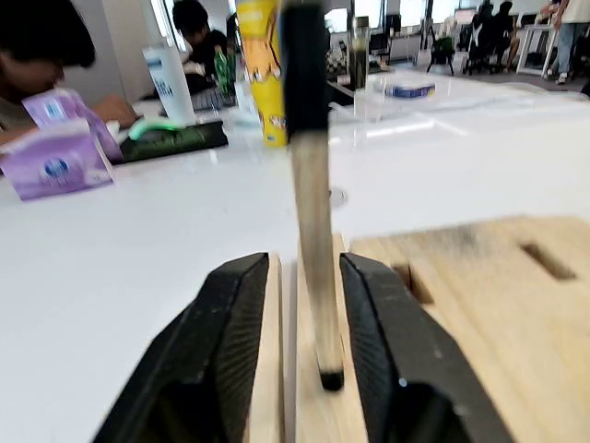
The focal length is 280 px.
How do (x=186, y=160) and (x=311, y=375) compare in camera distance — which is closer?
(x=311, y=375)

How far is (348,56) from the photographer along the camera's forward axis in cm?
82.5

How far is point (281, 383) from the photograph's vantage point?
0.14 meters

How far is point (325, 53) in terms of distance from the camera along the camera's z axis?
0.07 metres

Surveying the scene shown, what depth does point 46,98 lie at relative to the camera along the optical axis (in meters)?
0.45

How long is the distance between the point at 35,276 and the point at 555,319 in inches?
14.88

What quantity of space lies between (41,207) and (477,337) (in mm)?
508

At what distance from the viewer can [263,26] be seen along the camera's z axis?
408 millimetres

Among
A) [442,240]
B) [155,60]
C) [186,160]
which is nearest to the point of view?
[442,240]

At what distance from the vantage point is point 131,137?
0.66 meters

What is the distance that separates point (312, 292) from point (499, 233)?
0.560 ft

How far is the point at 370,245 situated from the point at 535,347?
0.10 metres

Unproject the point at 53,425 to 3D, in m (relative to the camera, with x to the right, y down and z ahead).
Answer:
(-0.127, 0.095, 0.141)

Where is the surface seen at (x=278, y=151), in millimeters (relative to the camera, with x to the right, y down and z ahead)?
(-38, -154, 480)

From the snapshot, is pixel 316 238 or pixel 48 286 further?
pixel 48 286

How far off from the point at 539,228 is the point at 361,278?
19.1cm

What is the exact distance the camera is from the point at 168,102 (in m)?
0.75

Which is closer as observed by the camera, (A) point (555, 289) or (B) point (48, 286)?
(A) point (555, 289)

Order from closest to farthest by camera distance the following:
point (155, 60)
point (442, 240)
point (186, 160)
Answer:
point (442, 240) → point (186, 160) → point (155, 60)

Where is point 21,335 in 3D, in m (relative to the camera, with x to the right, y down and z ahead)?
(-0.195, 0.066, 0.192)

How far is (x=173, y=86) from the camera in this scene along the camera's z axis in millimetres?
727

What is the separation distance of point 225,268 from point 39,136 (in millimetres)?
484

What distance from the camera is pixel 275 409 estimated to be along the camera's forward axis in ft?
0.39
